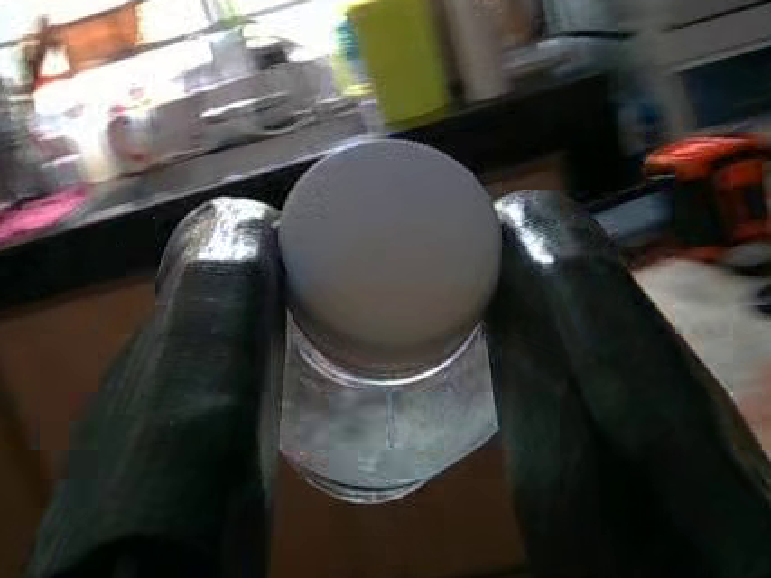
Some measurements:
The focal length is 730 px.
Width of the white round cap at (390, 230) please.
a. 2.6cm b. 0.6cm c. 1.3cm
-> a. 2.6cm
